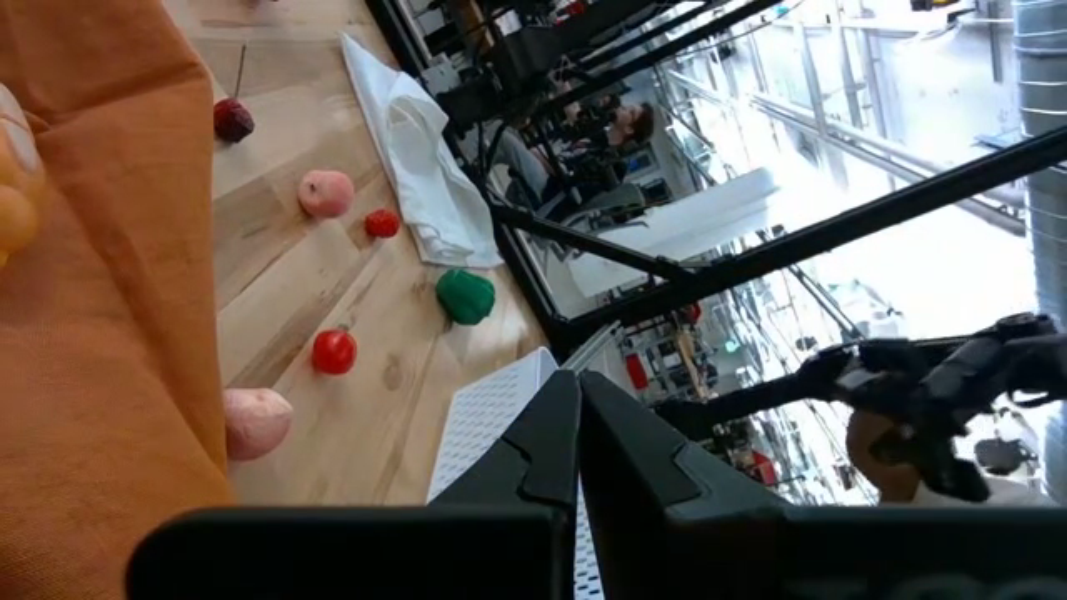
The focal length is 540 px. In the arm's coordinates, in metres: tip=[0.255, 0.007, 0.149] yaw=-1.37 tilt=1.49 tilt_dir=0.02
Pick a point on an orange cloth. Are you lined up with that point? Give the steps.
Orange cloth: pixel (112, 435)
Spot straight below the gripper: (103, 573)
Error right in the image ≈ -0.023 m
Error up in the image ≈ 0.029 m
Image right, in the arm's axes = (cos(yaw), sin(yaw)) = (cos(-1.37), sin(-1.37)) = (0.199, -0.980)
Image up, in the arm's axes = (-sin(yaw), cos(yaw)) = (0.980, 0.199)
Move = error right × image right + error up × image up = -0.023 × (0.199, -0.980) + 0.029 × (0.980, 0.199) = (0.024, 0.028) m
New position = tip + move = (0.255, 0.007) + (0.024, 0.028) = (0.279, 0.035) m
Length of the move = √(0.024² + 0.028²) = 0.037 m
Lined up (within 0.02 m)? 0.037 ≥ 0.02, so no
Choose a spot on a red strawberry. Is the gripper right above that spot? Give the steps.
Red strawberry: pixel (235, 124)
Spot straight below the gripper: (103, 573)
Error right in the image ≈ -0.082 m (as if seen from straight overhead; perspective puts the point's pixel right of the landing spot)
Error up in the image ≈ 0.215 m
Image right, in the arm's axes = (cos(yaw), sin(yaw)) = (cos(-1.37), sin(-1.37)) = (0.199, -0.980)
Image up, in the arm's axes = (-sin(yaw), cos(yaw)) = (0.980, 0.199)
Move = error right × image right + error up × image up = -0.082 × (0.199, -0.980) + 0.215 × (0.980, 0.199) = (0.194, 0.123) m
New position = tip + move = (0.255, 0.007) + (0.194, 0.123) = (0.449, 0.130) m
Length of the move = √(0.194² + 0.123²) = 0.230 m
Lined up (within 0.02 m)? 0.230 ≥ 0.02, so no
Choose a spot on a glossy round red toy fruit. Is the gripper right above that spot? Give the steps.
Glossy round red toy fruit: pixel (335, 344)
Spot straight below the gripper: (103, 573)
Error right in the image ≈ 0.038 m
Error up in the image ≈ 0.164 m
Image right, in the arm's axes = (cos(yaw), sin(yaw)) = (cos(-1.37), sin(-1.37)) = (0.199, -0.980)
Image up, in the arm's axes = (-sin(yaw), cos(yaw)) = (0.980, 0.199)
Move = error right × image right + error up × image up = 0.038 × (0.199, -0.980) + 0.164 × (0.980, 0.199) = (0.168, -0.005) m
New position = tip + move = (0.255, 0.007) + (0.168, -0.005) = (0.423, 0.002) m
Length of the move = √(0.168² + (-0.005)²) = 0.168 m
Lined up (within 0.02 m)? 0.168 ≥ 0.02, so no
